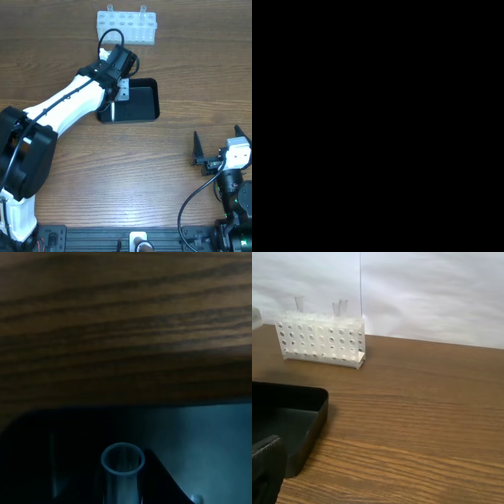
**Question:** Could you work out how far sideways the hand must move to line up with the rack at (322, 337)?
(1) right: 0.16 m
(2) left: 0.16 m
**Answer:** (2)

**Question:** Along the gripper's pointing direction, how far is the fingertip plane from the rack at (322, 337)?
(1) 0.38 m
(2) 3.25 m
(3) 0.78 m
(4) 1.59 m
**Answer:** (1)

